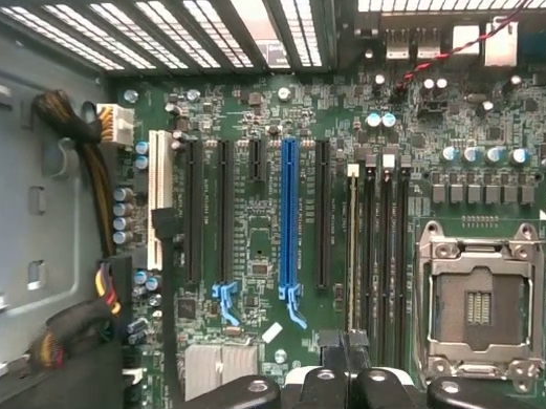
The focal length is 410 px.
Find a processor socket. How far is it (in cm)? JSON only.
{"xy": [483, 283], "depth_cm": 24.7}
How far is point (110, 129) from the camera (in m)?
0.243
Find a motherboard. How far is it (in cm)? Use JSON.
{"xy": [381, 206], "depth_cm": 25.2}
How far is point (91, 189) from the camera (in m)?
0.255
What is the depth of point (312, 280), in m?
0.258
